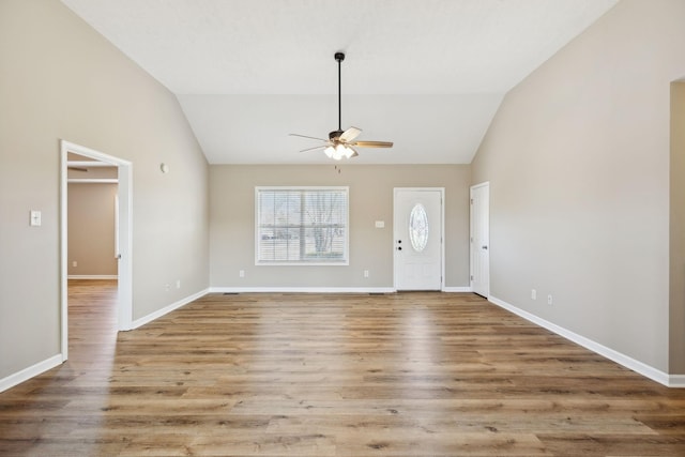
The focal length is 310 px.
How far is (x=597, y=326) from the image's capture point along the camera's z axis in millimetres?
3061

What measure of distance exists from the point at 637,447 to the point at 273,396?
89.9 inches

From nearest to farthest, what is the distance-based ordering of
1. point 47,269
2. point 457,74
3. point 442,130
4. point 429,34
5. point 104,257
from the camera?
1. point 47,269
2. point 429,34
3. point 457,74
4. point 442,130
5. point 104,257

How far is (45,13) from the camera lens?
2643 millimetres

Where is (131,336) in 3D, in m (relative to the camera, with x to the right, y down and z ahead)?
(-2.48, 1.27, 3.59)

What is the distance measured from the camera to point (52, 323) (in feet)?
9.07

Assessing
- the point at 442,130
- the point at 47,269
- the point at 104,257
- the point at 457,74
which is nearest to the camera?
the point at 47,269

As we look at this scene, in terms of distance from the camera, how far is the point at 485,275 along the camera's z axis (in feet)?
18.2

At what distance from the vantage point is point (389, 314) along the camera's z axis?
15.0ft

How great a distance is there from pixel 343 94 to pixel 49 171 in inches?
142

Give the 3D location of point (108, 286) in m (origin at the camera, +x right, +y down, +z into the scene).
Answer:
(-5.18, 1.28, 6.78)

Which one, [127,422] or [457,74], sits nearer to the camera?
[127,422]

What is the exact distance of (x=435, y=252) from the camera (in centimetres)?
617

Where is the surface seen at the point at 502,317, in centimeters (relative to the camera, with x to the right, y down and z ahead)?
(228, 127, 436)

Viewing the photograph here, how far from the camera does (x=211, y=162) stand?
6102 mm

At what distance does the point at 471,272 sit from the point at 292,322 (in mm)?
3803

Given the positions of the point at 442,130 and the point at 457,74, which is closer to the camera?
the point at 457,74

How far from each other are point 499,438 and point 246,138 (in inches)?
213

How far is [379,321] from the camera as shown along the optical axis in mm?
4195

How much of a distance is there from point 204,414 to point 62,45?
3460 millimetres

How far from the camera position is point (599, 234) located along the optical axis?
303 cm

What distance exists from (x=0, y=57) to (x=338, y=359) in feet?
12.0

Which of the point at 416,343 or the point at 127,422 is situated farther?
the point at 416,343
